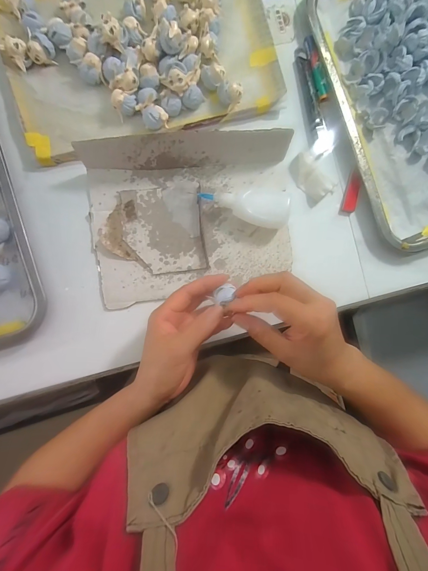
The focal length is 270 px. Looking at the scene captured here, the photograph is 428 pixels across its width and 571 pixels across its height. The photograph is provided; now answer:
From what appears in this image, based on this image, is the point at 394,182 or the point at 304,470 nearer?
the point at 304,470

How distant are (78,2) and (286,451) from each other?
1.676 feet

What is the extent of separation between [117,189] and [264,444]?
1.008 ft

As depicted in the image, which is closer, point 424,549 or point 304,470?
point 424,549

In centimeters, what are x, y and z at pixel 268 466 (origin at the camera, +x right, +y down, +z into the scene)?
(4.4, 14.7, 22.3)

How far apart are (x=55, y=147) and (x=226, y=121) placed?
0.202m

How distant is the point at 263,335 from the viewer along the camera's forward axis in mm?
252

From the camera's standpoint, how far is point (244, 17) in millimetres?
328

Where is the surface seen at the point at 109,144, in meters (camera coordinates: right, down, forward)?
(-0.108, -0.146, 0.284)

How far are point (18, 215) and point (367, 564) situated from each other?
415 mm

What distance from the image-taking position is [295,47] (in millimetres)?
345

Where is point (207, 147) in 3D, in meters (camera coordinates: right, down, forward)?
(-0.007, -0.152, 0.302)

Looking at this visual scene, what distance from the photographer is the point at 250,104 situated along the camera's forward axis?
1.088ft

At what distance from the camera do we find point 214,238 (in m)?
0.335

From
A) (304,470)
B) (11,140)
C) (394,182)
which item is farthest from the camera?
(394,182)

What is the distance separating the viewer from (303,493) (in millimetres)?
204

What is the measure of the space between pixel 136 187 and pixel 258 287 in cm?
19.4

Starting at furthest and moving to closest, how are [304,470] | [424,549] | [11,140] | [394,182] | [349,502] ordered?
[394,182] → [11,140] → [304,470] → [349,502] → [424,549]

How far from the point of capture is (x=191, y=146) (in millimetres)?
299

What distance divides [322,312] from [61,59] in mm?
405

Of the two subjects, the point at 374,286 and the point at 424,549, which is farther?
the point at 374,286

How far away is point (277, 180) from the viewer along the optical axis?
0.342 metres

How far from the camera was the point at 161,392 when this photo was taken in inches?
9.82
